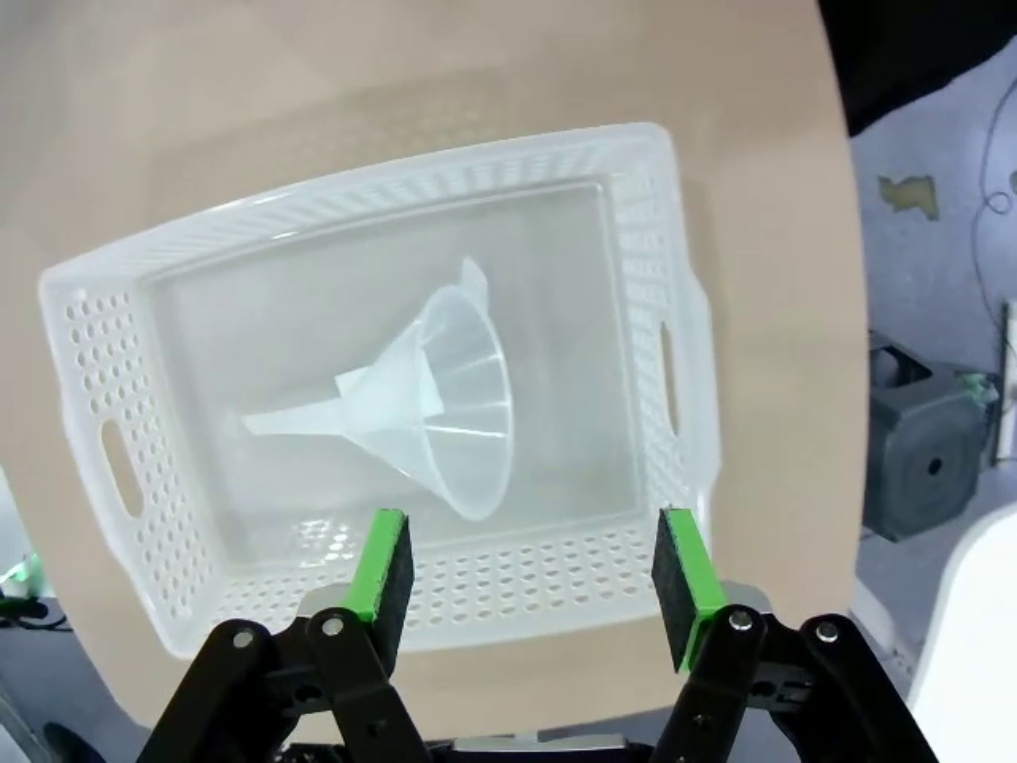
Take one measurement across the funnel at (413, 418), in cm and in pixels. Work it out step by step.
True size ≈ 10.5 cm
Endpoints: (373, 362), (485, 517)
Size in the image = √((485 − 373)² + (517 − 362)²) = 191 px
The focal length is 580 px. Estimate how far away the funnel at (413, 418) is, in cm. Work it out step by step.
Depth = focal length × true size ÷ size in the image = 580 × 10.5 ÷ 191 = 31.9 cm
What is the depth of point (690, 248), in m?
0.284
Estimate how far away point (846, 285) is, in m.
0.291
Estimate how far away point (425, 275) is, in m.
0.283
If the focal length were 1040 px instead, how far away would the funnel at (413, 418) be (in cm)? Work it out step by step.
Depth = focal length × true size ÷ size in the image = 1040 × 10.5 ÷ 191 = 57.2 cm
